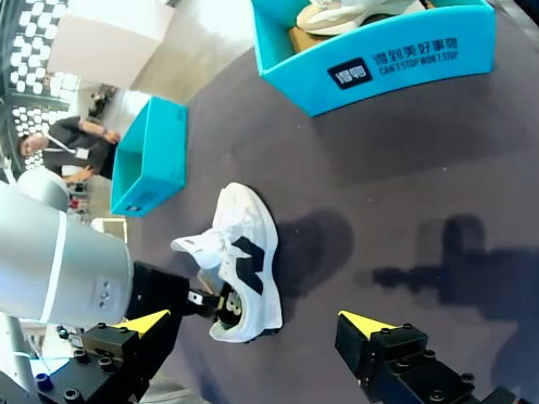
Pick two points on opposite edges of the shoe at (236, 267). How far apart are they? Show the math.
Actual size ≈ 22.5 cm
Endpoints: (214, 215), (264, 330)
Size in the image = √((264 - 214)² + (330 - 215)²) = 125 px
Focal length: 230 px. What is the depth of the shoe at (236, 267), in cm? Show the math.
Distance = focal length × actual size / size in the image = 230 × 22.5 / 125 = 41.4 cm
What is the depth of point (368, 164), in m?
0.301
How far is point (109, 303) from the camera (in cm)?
15.4
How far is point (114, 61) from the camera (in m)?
3.849
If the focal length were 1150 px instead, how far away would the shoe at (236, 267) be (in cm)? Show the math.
Distance = focal length × actual size / size in the image = 1150 × 22.5 / 125 = 207.0 cm
